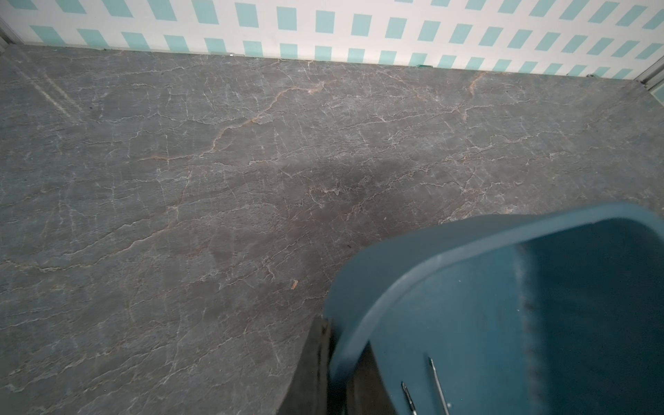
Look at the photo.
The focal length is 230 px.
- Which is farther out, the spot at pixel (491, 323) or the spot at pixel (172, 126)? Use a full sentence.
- Between the spot at pixel (491, 323) and the spot at pixel (172, 126), the one lying at greater depth is the spot at pixel (172, 126).
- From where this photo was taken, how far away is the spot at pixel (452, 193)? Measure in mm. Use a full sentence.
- The depth of the spot at pixel (452, 193) is 300 mm.
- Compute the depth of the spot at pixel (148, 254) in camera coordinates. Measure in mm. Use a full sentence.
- The camera sees the spot at pixel (148, 254) at a depth of 223 mm.
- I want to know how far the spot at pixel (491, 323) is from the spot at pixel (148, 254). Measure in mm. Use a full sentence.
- The straight-line distance between the spot at pixel (491, 323) and the spot at pixel (148, 254) is 295 mm.
